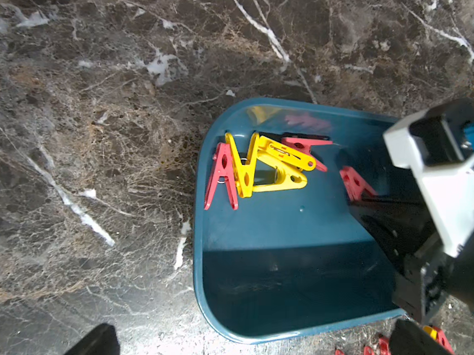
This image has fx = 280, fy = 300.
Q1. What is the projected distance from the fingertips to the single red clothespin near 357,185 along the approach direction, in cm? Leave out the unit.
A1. 19.3

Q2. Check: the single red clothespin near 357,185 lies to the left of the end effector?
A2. no

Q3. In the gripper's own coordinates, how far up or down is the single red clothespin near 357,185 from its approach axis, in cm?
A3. 5.3 down

